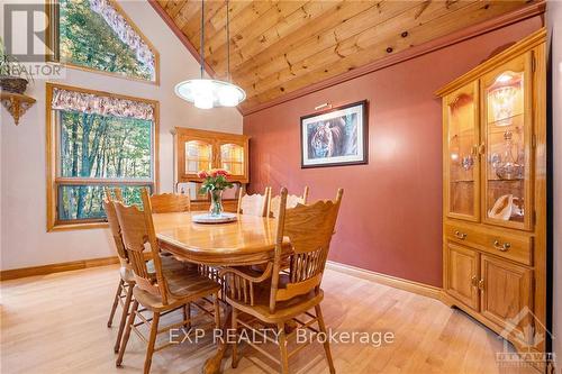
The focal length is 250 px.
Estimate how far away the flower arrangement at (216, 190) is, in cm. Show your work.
Opposite edges: (206, 170), (222, 216)
Physical size ≈ 38.9 cm
Size in the image = sqrt((222 - 206)^2 + (216 - 170)^2) = 49 px
Distance = focal length * physical size / size in the image = 250 * 38.9 / 49 = 198.5 cm
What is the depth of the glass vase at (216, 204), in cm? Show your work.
Opposite edges: (216, 189), (216, 216)
Physical size ≈ 22.9 cm
Size in the image = 216 - 189 = 27 px
Distance = focal length * physical size / size in the image = 250 * 22.9 / 27 = 212.0 cm
